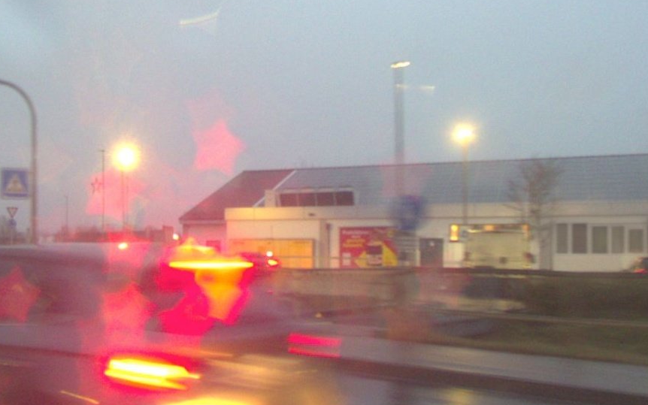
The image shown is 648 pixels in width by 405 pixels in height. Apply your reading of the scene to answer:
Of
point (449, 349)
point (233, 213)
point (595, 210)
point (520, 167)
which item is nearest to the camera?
point (449, 349)

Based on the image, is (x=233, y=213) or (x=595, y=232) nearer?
(x=595, y=232)

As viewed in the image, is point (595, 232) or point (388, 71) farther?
point (595, 232)

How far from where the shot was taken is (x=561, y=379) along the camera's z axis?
10541 mm

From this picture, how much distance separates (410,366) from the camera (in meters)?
12.0

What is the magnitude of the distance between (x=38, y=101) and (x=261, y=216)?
28551 mm

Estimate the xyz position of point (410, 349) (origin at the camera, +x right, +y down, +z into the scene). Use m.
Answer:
(1.30, 2.25, 12.13)

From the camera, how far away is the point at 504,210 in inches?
1724

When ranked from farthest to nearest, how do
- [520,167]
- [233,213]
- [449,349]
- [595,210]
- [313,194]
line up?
[233,213] > [313,194] > [595,210] > [520,167] > [449,349]

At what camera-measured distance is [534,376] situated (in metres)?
10.8

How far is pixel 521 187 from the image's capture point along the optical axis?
3191 cm

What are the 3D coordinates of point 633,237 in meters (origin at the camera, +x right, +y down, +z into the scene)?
(15.40, 1.83, 42.24)

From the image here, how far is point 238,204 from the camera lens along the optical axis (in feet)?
193

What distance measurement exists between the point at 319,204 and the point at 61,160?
96.1 feet

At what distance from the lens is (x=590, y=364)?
1039 cm

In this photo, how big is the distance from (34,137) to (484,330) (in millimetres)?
12274

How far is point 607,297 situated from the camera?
16850mm

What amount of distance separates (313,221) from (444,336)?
34657 mm

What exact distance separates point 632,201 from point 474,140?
1290 inches

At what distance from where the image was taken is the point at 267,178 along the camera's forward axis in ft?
217

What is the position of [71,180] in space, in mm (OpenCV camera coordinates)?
(-6895, -601, 19725)

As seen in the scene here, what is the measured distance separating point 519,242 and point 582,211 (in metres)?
17.7

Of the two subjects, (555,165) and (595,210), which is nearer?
(555,165)
